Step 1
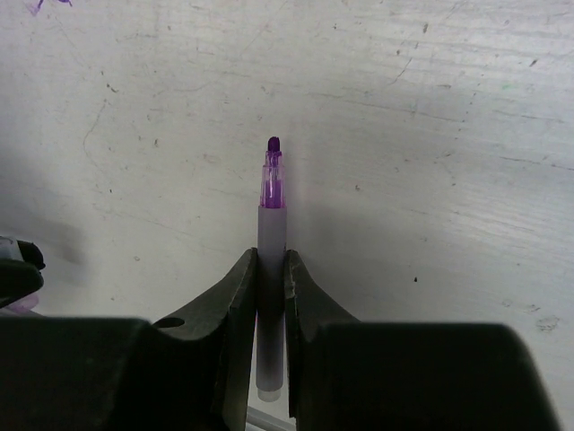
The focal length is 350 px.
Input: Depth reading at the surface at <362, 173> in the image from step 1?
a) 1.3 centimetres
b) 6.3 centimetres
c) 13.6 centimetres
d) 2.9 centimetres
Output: c) 13.6 centimetres
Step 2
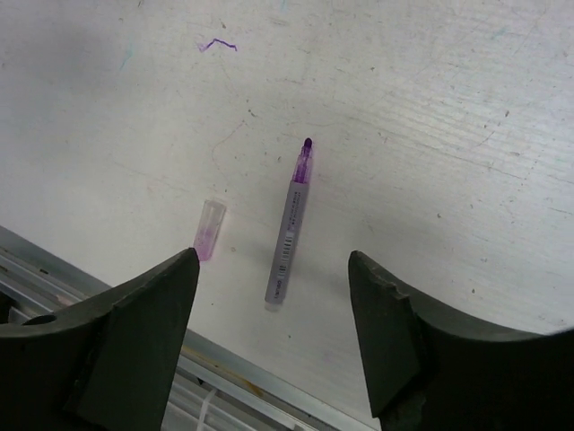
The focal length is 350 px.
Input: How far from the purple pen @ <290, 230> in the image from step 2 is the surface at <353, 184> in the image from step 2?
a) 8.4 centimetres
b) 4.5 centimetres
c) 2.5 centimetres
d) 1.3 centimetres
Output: b) 4.5 centimetres
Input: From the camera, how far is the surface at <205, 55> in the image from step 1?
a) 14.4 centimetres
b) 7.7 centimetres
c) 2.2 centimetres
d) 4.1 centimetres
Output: a) 14.4 centimetres
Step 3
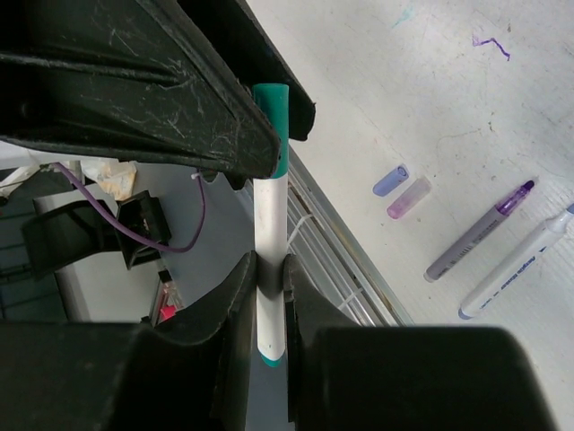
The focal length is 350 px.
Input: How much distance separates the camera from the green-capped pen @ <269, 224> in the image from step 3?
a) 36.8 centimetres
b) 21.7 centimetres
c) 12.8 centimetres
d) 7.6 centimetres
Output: c) 12.8 centimetres
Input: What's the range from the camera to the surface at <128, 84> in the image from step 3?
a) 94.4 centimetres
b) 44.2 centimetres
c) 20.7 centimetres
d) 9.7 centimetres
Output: d) 9.7 centimetres
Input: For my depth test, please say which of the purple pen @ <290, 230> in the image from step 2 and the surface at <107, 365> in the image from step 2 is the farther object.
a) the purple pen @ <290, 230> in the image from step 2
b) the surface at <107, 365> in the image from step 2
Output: a) the purple pen @ <290, 230> in the image from step 2
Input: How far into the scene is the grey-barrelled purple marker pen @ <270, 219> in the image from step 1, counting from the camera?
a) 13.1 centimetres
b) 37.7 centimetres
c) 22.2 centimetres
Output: a) 13.1 centimetres
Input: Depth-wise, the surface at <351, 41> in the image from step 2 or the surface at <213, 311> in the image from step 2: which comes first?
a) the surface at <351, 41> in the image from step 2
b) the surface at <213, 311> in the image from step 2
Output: a) the surface at <351, 41> in the image from step 2
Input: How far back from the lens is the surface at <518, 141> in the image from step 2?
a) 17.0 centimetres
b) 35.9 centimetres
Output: a) 17.0 centimetres
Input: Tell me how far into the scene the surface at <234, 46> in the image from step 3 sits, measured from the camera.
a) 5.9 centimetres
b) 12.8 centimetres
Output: b) 12.8 centimetres
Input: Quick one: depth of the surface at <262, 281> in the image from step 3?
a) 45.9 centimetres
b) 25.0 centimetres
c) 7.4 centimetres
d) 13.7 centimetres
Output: d) 13.7 centimetres
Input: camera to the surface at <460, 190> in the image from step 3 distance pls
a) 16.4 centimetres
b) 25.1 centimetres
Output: b) 25.1 centimetres
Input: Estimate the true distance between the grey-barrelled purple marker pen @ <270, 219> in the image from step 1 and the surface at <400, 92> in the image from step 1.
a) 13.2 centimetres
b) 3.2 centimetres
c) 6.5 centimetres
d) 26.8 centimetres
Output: c) 6.5 centimetres
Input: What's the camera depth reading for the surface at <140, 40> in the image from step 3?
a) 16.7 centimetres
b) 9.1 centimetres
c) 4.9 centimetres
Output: b) 9.1 centimetres
